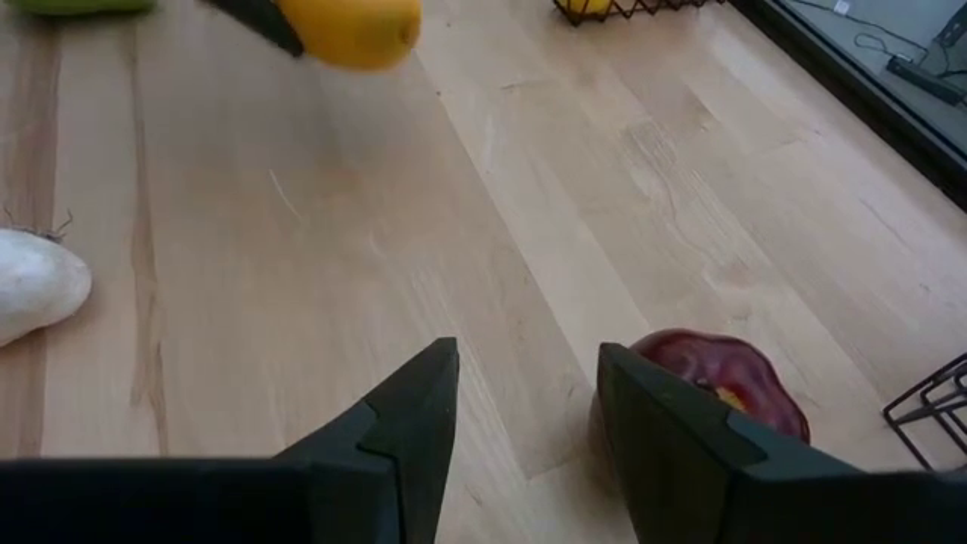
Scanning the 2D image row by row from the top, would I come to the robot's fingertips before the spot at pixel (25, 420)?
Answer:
Yes.
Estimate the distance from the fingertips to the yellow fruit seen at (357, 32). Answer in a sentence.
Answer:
Measured at the fingertips, my distance to the yellow fruit seen at (357, 32) is 195 millimeters.
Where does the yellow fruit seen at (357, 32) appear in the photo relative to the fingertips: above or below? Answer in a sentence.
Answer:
In the photo, the yellow fruit seen at (357, 32) is above the fingertips.
